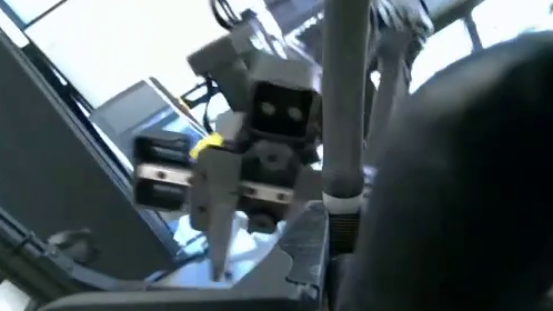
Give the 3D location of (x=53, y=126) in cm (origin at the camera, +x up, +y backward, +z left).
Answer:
(17.1, -219.2, 128.0)

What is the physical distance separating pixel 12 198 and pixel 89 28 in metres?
1.136

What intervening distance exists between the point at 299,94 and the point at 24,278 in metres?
0.350

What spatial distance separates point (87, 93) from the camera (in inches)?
97.80

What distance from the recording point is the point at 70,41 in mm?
2395

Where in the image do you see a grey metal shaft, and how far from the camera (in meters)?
(345, 86), 0.089 meters

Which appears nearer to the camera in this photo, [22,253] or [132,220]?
[22,253]

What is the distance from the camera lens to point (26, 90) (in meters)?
2.138

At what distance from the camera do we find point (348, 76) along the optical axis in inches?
3.47

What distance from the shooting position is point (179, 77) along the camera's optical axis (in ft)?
8.114

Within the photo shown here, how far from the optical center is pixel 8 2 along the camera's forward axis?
241.0 centimetres

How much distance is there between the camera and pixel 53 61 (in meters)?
2.425

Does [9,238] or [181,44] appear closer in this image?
[9,238]

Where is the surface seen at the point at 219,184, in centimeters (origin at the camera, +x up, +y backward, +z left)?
(-1.9, -23.1, 3.5)

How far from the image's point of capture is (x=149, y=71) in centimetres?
244.8

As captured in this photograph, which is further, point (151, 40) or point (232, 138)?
point (151, 40)

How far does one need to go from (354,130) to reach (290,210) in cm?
14.6

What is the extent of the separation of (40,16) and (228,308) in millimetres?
2911
